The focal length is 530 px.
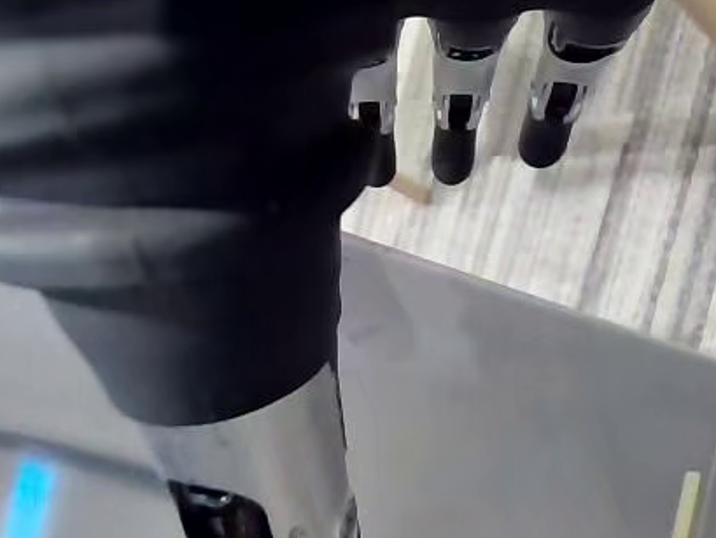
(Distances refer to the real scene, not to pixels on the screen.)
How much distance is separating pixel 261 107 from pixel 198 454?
0.136ft

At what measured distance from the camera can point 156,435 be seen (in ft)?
0.216

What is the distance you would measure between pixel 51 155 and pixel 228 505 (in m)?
0.045

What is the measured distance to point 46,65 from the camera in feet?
0.156

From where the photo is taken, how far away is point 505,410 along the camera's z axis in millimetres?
187

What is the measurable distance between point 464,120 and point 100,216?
0.132 m

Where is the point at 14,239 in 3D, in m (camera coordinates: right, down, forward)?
(-0.033, -0.003, 0.055)

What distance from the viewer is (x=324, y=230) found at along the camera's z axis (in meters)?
0.062

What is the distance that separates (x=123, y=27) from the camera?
0.045 m

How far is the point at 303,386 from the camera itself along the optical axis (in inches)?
2.66

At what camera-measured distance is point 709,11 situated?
389 mm

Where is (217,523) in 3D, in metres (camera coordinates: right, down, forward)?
(-0.018, 0.033, 0.068)

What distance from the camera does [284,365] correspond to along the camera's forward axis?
6.5cm

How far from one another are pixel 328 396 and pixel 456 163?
0.383 ft

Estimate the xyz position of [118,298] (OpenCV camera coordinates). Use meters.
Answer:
(-0.025, 0.003, 0.056)

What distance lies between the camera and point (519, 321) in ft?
0.641
